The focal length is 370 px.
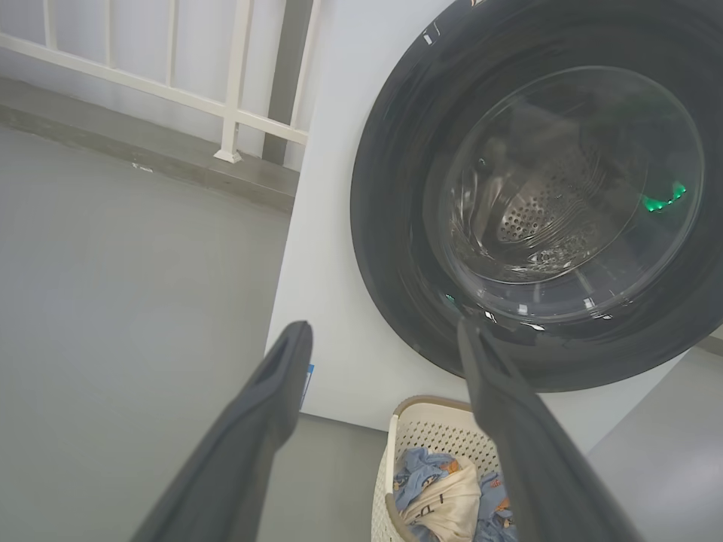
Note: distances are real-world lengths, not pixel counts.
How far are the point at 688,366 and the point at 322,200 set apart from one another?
1.540 m

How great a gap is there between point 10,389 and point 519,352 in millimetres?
733

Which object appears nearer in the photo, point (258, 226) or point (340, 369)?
point (340, 369)

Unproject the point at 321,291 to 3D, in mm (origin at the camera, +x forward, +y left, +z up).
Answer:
(497, 53, -29)

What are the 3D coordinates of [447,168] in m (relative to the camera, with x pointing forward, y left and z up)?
(0.421, -0.099, 0.116)

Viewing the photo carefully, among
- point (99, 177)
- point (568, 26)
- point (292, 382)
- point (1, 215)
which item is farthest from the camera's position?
point (99, 177)

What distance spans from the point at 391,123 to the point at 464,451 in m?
0.530

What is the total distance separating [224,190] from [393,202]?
1.035 metres

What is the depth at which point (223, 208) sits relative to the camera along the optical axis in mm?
1216

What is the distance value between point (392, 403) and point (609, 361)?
327 millimetres

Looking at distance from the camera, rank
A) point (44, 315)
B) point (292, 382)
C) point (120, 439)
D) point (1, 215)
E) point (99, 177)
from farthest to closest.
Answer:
point (99, 177) > point (1, 215) > point (44, 315) > point (120, 439) > point (292, 382)

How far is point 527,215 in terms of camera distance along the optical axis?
1.546 feet

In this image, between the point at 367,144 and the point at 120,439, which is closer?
the point at 367,144

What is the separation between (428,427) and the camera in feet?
1.925

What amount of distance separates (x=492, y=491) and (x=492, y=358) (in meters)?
0.555

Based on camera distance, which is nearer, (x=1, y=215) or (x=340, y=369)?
(x=340, y=369)

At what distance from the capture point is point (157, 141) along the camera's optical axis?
132.2 centimetres

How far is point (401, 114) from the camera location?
361mm

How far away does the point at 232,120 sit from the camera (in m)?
1.303

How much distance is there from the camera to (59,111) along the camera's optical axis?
1.281 m

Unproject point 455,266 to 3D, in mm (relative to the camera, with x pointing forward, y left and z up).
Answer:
(483, -125, 6)

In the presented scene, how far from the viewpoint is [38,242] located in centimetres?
84.4

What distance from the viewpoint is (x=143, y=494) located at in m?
0.480
